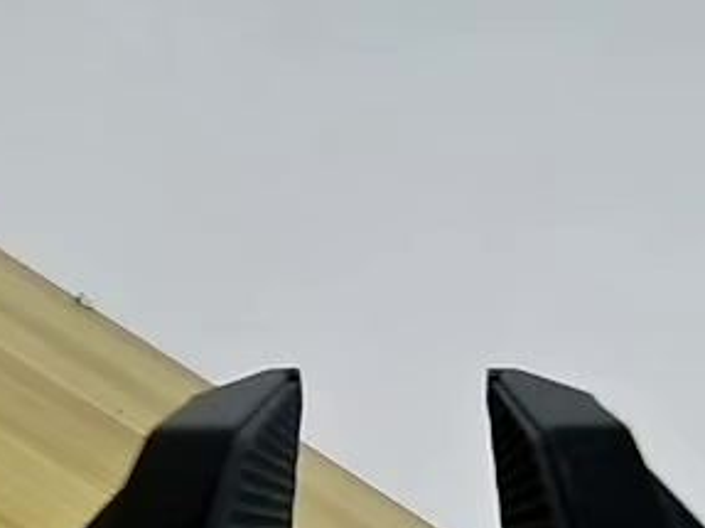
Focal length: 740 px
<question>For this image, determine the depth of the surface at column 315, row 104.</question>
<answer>Approx. 0.688 m</answer>
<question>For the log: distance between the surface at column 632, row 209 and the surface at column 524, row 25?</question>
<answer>Approx. 0.192 m</answer>
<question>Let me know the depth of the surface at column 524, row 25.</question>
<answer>Approx. 0.675 m</answer>
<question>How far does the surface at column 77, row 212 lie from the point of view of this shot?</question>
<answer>Approx. 0.712 m</answer>
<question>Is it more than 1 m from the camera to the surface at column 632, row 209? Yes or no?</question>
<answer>No</answer>
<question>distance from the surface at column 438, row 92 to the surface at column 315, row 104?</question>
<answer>Approx. 0.111 m</answer>
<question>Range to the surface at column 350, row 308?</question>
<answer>Approx. 0.688 m</answer>
